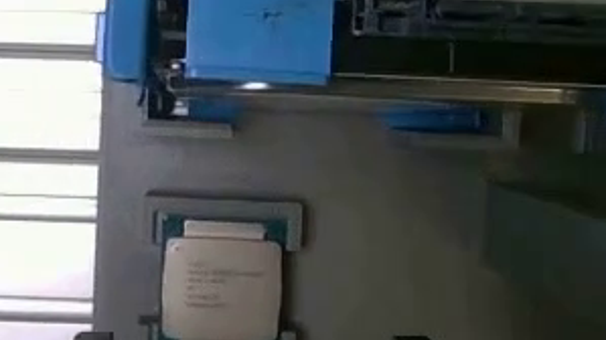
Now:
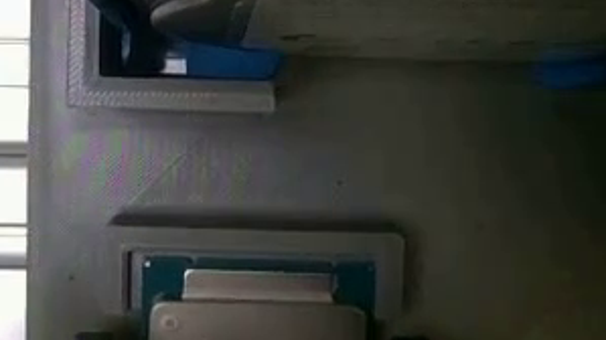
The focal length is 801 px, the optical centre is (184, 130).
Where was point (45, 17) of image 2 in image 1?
[110, 81]
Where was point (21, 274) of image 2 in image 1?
[93, 225]
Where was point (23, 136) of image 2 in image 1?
[96, 147]
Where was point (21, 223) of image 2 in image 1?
[93, 196]
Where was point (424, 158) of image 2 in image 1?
[317, 163]
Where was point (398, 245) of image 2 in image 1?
[299, 210]
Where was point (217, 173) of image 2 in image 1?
[204, 169]
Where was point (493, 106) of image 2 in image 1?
[355, 135]
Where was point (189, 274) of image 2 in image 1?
[187, 223]
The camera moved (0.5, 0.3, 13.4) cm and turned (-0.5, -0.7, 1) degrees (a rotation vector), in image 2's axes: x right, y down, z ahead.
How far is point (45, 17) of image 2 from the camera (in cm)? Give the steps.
Match in image 1: (110, 81)
Lens distortion: small
With the camera's turn undone = (110, 81) rotated by (0.5, 0.7, -1) degrees = (119, 75)
Parallax in x = 119 - 45 = 74 px
Pixels from centre = 119 - 184 = -65 px
Depth = (focal length * move right - pixels from centre * move ahead) / parallax = (801 * 0.5 - (-65) * 13.4) / 74 = (400.5 - (-871)) / 74 = 1271.5 / 74 = 17.2 cm
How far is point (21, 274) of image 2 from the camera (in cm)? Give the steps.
Match in image 1: (93, 225)
Lens distortion: small
With the camera's turn undone = (93, 225) rotated by (0.5, 0.7, -1) degrees = (105, 219)
Parallax in x = 105 - 21 = 84 px
Pixels from centre = 105 - 184 = -79 px
Depth = (focal length * move right - pixels from centre * move ahead) / parallax = (801 * 0.5 - (-79) * 13.4) / 84 = (400.5 - (-1058.6)) / 84 = 1459.1 / 84 = 17.4 cm
